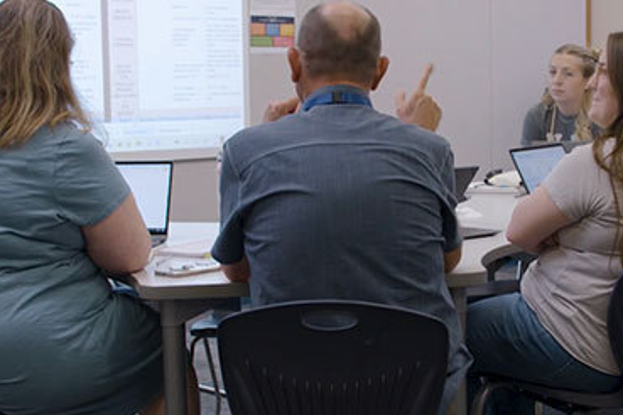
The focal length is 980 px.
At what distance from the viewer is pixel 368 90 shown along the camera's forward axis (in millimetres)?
1802

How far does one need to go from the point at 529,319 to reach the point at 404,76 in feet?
11.0

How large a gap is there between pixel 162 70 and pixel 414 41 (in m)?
1.52

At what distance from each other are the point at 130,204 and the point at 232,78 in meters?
2.89

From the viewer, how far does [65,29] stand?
80.8 inches

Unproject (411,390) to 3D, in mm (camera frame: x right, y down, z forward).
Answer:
(153, 281, 1498)

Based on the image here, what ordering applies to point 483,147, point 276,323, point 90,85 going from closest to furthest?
point 276,323 < point 90,85 < point 483,147

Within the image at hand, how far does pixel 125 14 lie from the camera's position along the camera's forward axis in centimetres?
450

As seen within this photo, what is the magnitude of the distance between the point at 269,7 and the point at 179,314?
3.12 metres

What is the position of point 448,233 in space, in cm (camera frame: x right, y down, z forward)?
(25, 5, 179)

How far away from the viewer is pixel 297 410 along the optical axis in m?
1.51

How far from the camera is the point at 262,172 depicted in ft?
5.47

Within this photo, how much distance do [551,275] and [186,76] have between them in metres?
2.90

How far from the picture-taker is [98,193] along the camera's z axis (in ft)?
6.34

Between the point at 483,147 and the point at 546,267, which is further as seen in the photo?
the point at 483,147

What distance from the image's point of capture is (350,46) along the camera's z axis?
5.77ft

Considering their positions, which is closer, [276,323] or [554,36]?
[276,323]

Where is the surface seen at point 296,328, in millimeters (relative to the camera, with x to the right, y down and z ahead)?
(-23, 179, 1445)

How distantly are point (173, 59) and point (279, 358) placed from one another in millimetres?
3365

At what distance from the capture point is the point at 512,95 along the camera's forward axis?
5.84 meters

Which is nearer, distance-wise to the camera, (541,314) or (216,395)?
(541,314)

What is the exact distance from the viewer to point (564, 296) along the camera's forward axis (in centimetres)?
209

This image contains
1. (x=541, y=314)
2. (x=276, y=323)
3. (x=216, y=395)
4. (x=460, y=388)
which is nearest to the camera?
(x=276, y=323)
